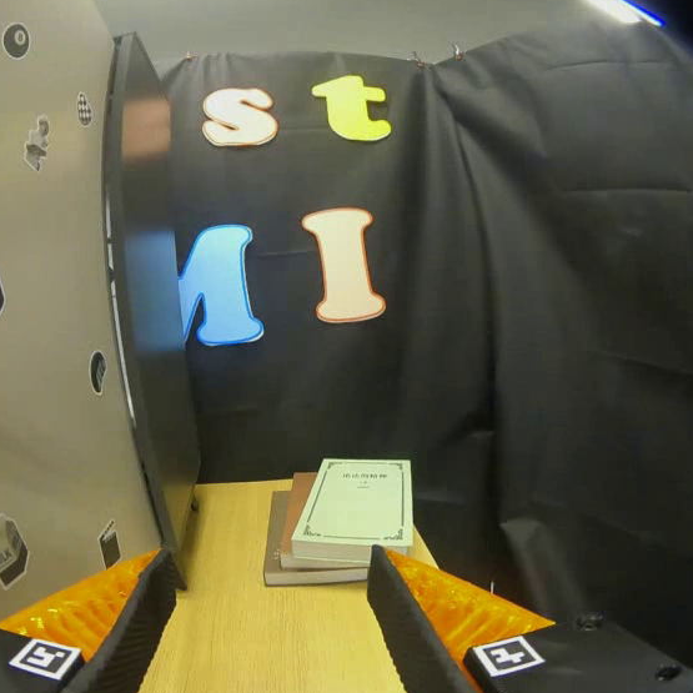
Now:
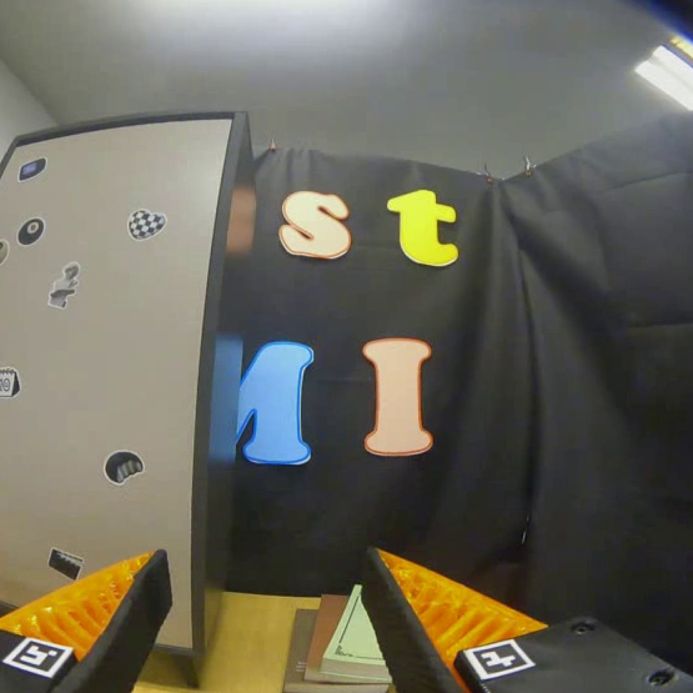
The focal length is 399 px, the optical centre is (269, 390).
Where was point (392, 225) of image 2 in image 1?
[319, 108]
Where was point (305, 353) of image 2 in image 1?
[243, 233]
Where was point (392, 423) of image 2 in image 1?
[342, 290]
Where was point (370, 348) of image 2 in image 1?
[309, 220]
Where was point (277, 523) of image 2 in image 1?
[238, 410]
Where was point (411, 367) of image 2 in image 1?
[354, 235]
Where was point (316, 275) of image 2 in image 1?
[245, 161]
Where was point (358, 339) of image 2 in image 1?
[296, 213]
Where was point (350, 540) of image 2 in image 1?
[315, 413]
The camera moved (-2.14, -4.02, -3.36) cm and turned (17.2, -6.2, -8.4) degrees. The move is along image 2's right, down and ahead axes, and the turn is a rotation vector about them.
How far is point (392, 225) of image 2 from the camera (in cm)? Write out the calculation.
Same point in image 1: (319, 108)
Lens distortion: too large to triangulate
Estimated depth ~ 93.5 cm
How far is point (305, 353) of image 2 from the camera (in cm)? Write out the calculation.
Same point in image 1: (243, 233)
Lens distortion: too large to triangulate
Estimated depth ~ 88.7 cm
